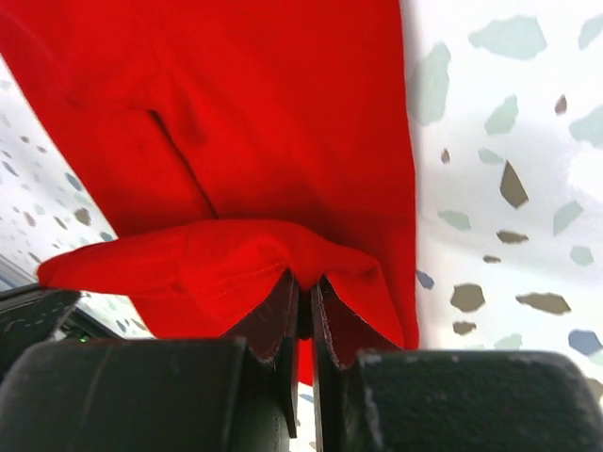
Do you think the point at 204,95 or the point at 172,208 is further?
the point at 172,208

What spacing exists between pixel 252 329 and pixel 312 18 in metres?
0.103

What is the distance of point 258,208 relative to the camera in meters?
0.183

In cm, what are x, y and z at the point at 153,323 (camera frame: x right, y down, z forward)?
(-12.6, 7.4, 29.8)

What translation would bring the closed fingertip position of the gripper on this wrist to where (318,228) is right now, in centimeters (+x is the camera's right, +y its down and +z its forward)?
(0.6, -2.0, 2.4)

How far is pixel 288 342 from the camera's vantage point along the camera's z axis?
0.256 feet

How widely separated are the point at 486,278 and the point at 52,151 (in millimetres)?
289

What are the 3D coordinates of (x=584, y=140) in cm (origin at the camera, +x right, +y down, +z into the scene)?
(8.6, -2.9, 11.5)

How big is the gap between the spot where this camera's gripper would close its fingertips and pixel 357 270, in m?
0.021

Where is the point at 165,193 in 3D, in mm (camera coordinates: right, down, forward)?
(-83, -22, 214)

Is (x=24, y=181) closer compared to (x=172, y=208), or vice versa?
(x=172, y=208)

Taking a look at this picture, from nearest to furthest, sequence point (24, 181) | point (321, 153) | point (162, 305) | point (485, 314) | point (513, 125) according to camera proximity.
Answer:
point (513, 125)
point (321, 153)
point (485, 314)
point (162, 305)
point (24, 181)

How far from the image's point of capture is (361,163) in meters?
0.147

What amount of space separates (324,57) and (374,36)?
1.9 centimetres

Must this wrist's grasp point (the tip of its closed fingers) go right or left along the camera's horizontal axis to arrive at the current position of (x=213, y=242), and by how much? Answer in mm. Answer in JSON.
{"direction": "left", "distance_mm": 44}

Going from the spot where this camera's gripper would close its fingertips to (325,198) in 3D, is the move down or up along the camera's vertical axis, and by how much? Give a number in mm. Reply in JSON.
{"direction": "up", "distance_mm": 32}

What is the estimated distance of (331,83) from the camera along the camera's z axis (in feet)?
0.438

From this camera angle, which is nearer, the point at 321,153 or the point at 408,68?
the point at 408,68

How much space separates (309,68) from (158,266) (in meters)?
0.133

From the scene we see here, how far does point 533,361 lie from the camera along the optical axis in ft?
0.107

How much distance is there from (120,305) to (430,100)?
363 millimetres

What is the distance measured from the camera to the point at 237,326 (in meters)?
0.087

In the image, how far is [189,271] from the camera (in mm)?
185

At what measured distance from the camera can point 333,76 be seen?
132 millimetres

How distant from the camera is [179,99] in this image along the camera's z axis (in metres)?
0.167

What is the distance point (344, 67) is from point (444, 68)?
3.3 centimetres

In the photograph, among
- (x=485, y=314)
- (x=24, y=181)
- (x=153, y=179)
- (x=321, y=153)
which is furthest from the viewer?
(x=24, y=181)
